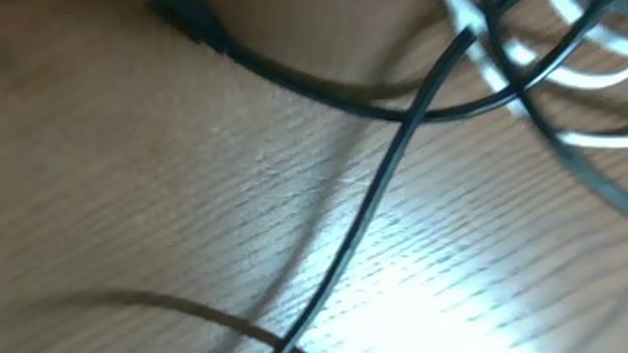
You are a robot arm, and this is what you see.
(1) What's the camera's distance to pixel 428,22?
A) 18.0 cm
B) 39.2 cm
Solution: A
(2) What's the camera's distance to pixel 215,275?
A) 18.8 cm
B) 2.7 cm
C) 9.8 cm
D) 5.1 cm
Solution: A
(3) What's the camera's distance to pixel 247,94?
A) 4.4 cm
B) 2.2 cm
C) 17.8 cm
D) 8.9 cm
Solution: C
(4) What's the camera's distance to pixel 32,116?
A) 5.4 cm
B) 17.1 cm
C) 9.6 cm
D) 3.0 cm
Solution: B
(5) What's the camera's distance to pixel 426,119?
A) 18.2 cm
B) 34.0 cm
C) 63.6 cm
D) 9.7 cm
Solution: A
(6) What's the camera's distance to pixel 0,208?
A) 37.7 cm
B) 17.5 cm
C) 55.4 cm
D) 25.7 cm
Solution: B
